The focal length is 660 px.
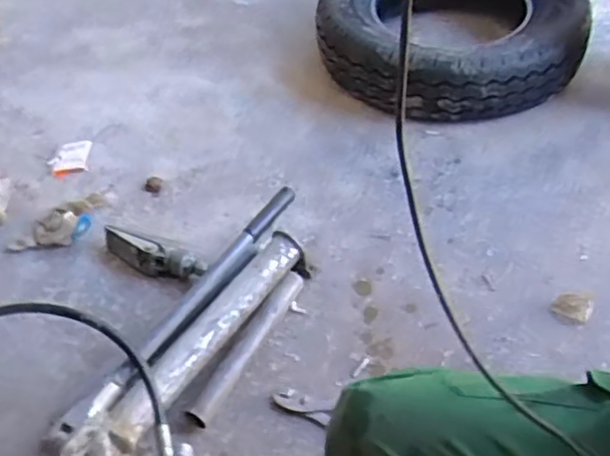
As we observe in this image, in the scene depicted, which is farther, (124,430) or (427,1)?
(427,1)

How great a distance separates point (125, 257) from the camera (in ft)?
3.854

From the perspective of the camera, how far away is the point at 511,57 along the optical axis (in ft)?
4.223

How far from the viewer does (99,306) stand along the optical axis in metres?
1.143

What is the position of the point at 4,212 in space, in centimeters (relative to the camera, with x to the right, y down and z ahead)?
(-58.9, -3.0, 129.9)

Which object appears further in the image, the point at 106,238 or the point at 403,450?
the point at 106,238

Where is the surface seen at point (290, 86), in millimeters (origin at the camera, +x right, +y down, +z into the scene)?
(-33, -320, 1480)

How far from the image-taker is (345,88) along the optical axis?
1.459m

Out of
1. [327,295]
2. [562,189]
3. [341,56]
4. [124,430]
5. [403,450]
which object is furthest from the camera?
[341,56]

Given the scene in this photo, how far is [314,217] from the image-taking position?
124.8cm

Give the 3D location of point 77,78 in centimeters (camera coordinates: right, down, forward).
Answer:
(-53.6, -35.3, 154.7)

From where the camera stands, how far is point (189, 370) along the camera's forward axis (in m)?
0.962

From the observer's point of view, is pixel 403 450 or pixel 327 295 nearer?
pixel 403 450

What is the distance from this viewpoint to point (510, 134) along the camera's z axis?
1.365 meters

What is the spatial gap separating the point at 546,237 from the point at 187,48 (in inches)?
40.94

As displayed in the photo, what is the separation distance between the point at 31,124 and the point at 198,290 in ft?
2.453

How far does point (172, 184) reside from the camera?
4.354 ft

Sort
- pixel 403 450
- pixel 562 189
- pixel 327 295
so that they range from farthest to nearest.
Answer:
pixel 562 189 → pixel 327 295 → pixel 403 450

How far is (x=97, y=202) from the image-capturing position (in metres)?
1.272

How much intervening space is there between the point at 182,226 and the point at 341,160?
34.6cm

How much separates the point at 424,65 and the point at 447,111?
110 mm

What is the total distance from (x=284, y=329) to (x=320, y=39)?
2.328ft

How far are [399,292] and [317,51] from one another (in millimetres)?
641
